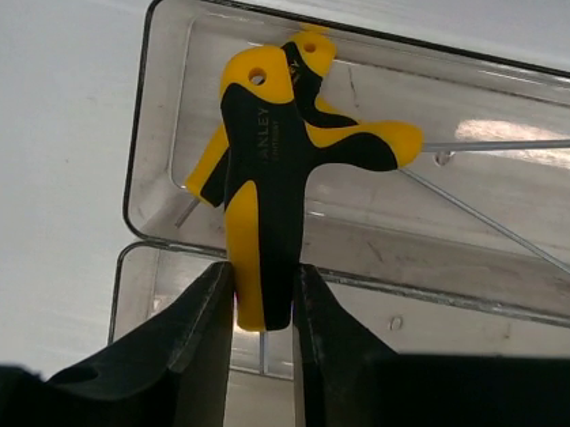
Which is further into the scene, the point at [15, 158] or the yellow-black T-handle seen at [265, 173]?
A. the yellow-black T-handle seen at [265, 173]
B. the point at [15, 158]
B
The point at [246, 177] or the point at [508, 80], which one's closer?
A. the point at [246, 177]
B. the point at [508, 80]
A
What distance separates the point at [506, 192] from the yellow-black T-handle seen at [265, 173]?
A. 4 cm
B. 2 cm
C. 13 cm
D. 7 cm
C
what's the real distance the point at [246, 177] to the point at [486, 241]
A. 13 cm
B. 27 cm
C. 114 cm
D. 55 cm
A
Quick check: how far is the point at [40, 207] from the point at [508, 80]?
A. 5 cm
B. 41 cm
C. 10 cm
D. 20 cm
D
